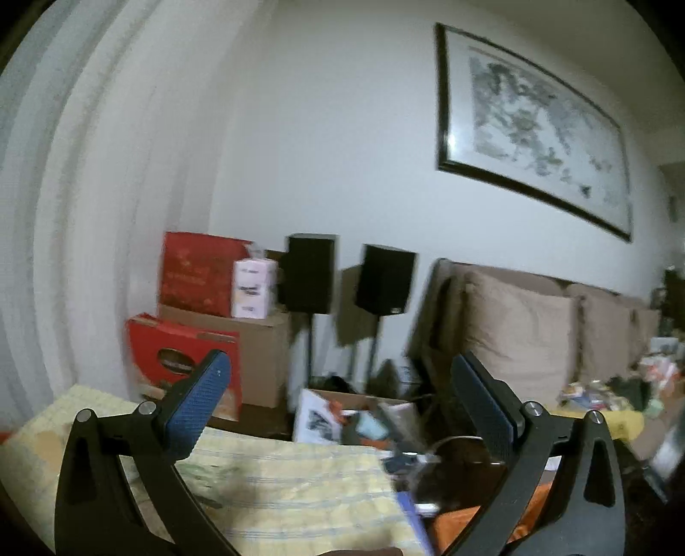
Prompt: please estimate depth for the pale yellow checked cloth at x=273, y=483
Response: Somewhere near 0.254 metres.

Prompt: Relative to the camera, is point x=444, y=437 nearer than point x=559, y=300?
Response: yes

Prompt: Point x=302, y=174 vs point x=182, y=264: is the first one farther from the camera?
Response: yes

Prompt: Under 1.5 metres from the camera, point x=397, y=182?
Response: yes

